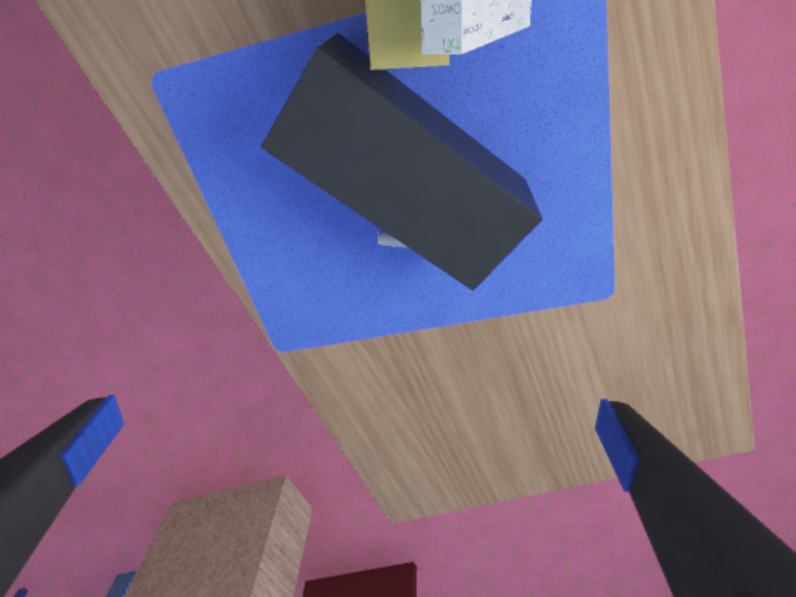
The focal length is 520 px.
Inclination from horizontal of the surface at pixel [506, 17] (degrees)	66
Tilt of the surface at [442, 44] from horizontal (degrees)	24
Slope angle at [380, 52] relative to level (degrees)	0
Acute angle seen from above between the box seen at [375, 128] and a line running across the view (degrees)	36
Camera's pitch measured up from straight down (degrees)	33
